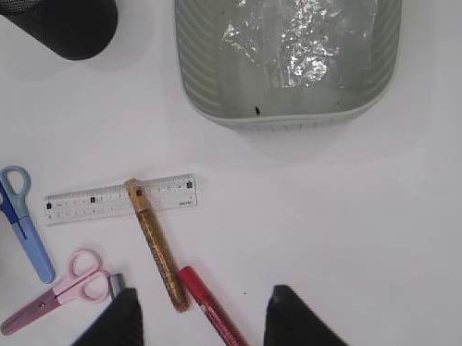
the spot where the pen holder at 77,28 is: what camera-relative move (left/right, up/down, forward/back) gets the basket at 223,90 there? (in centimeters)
12.7 to the left, 5.0 up, 1.2 back

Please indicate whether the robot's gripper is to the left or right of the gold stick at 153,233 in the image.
right

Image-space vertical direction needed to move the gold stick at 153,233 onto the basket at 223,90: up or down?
up

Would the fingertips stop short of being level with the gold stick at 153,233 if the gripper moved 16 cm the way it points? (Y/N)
Y

